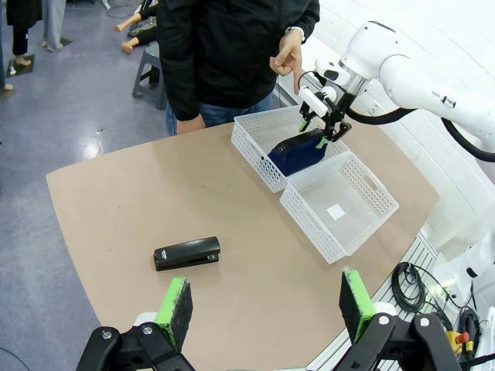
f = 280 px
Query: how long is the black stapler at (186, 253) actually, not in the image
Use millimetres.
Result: 116 millimetres.
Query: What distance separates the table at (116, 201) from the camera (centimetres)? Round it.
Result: It's about 51 centimetres away.
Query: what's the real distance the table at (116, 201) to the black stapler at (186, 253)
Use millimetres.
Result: The distance is about 188 millimetres.
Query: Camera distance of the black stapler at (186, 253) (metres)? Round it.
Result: Depth: 0.46 metres.
